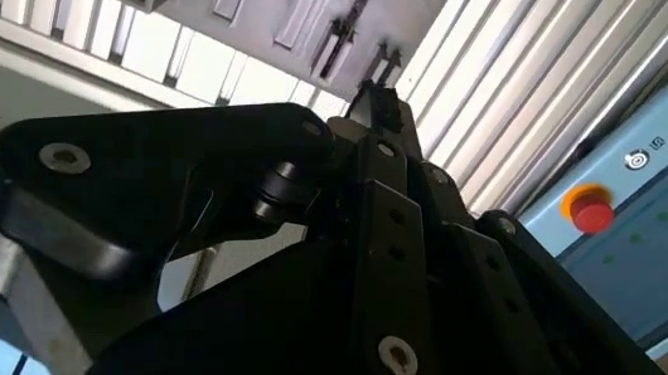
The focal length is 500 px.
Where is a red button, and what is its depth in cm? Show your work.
Position in the image: (590, 213)
Opposite edges: (573, 222), (609, 204)
Size in the image = √((609 − 573)² + (222 − 204)²) = 40 px
Actual size ≈ 2.8 cm
Depth = focal length × actual size ÷ size in the image = 500 × 2.8 ÷ 40 = 35.0 cm
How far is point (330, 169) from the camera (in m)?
0.109
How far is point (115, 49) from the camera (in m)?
0.348
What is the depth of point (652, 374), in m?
0.084
